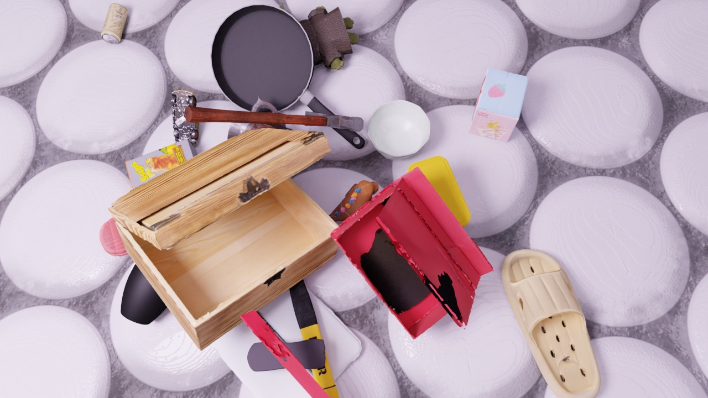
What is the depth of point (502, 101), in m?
0.910
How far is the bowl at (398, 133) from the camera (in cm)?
95.9
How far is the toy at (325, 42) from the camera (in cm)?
102.9
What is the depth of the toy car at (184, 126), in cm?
99.6
